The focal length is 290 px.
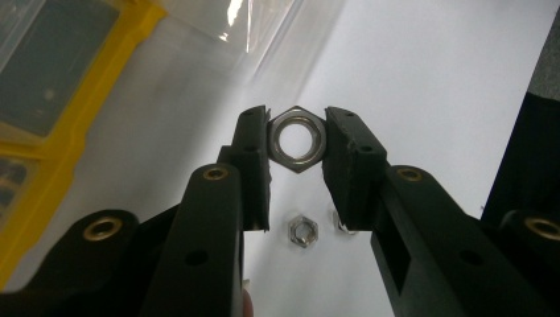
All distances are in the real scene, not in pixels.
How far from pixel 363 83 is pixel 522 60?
154 mm

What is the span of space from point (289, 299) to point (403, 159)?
145 mm

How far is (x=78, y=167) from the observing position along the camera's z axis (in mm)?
213

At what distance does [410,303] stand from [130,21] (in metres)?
0.233

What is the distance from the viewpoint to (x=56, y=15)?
0.158 metres

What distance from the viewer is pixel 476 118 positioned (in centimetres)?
24.9

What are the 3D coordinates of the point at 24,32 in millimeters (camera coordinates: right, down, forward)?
(-113, -56, 126)

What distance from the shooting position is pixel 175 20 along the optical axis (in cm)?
23.1

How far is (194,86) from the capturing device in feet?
0.748

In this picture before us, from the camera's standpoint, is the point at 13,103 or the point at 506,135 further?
the point at 506,135

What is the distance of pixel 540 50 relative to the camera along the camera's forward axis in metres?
0.263

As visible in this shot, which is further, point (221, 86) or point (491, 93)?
point (491, 93)

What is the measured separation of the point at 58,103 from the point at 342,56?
0.211 meters

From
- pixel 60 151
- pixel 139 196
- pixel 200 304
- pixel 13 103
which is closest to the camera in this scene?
pixel 200 304

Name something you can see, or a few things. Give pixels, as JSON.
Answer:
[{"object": "hex nut", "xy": [297, 139]}]

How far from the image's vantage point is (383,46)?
0.246 m

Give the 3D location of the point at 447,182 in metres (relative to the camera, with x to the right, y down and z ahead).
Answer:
(0.141, 0.020, 0.240)

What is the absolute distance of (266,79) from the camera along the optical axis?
234 mm
